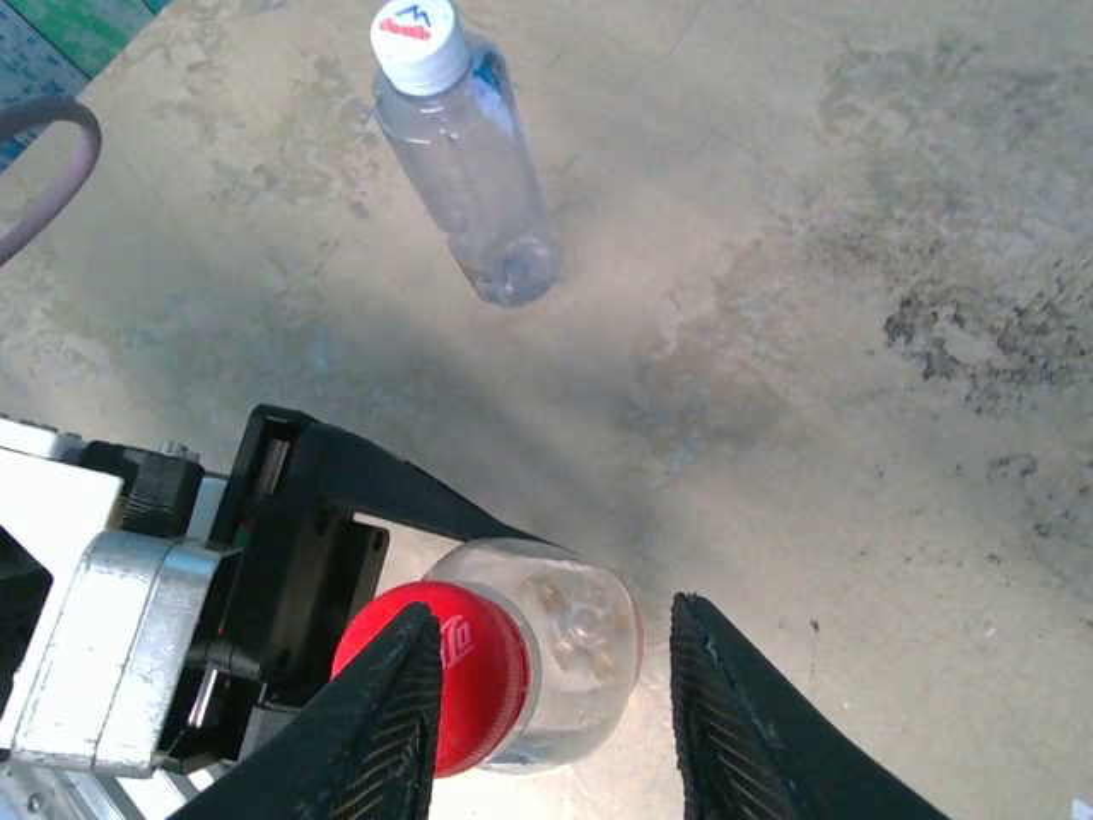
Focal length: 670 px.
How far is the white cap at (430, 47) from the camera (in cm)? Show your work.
Actual span ≈ 3.4 cm
Edge pixels: (373, 47), (470, 47)
Span in the image = 470 - 373 = 97 px
Distance from the camera = focal length * actual span / span in the image = 670 * 3.4 / 97 = 23.5 cm
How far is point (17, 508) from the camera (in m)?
0.13
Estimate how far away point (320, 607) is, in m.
0.20
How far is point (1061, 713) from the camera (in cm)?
29.3
